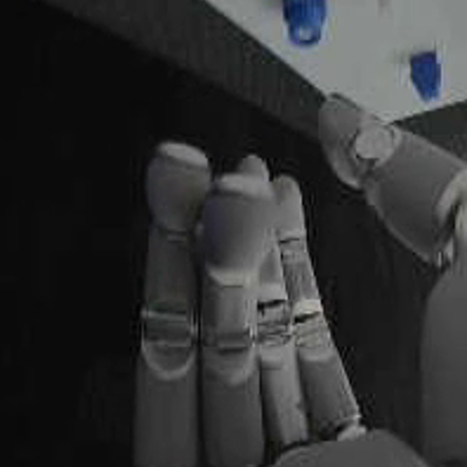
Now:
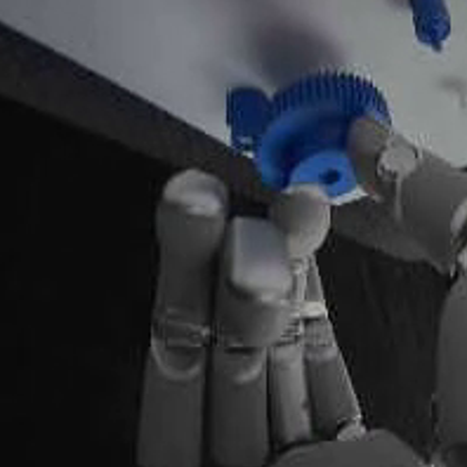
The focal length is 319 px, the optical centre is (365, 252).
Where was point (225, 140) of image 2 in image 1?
[274, 40]
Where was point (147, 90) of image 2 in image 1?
out of view
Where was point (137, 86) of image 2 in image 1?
out of view
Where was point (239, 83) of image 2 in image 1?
out of view
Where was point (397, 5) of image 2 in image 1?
out of view
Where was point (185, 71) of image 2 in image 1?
out of view
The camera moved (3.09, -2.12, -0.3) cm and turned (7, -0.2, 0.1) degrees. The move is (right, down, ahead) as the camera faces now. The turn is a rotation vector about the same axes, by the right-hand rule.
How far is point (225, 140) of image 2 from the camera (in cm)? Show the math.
Same point in image 1: (274, 40)
Lens distortion: too large to triangulate
Estimated depth ≈ 18.1 cm
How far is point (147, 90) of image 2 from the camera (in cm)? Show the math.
Same point in image 1: out of view, so can't triangulate
Estimated depth ≈ 12.8 cm
